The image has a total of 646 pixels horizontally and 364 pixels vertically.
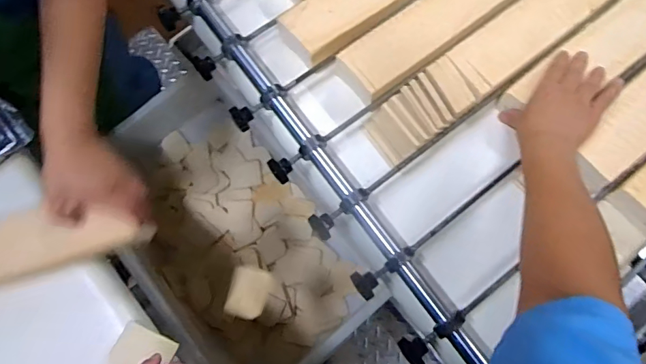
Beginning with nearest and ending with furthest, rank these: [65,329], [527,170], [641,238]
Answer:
[527,170]
[641,238]
[65,329]

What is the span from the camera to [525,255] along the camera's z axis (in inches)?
17.78

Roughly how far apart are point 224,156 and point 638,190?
0.748 m

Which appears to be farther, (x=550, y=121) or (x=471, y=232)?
(x=471, y=232)

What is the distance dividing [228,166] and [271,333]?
0.373m

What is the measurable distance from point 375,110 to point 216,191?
50.2 centimetres

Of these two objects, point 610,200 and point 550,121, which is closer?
point 550,121

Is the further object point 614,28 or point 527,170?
point 614,28

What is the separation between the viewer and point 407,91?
0.620 meters

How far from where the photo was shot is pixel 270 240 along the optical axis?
1043 mm

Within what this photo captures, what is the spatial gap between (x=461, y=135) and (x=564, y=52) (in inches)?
6.50

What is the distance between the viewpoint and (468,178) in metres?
0.620

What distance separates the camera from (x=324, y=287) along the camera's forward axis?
1020 mm

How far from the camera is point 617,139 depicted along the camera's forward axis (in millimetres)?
563

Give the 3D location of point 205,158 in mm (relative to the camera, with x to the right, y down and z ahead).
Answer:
(-249, -50, 996)

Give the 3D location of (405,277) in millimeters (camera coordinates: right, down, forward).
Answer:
(98, 113, 555)

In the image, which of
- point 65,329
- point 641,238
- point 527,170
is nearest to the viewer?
point 527,170

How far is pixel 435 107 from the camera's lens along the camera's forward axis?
607 millimetres

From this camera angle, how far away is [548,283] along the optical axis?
0.404 meters

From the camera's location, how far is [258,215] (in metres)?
1.063

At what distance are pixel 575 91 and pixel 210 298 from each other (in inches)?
30.70

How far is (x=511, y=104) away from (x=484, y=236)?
0.626ft

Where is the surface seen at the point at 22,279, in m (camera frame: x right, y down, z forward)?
(-0.478, 0.155, 0.746)
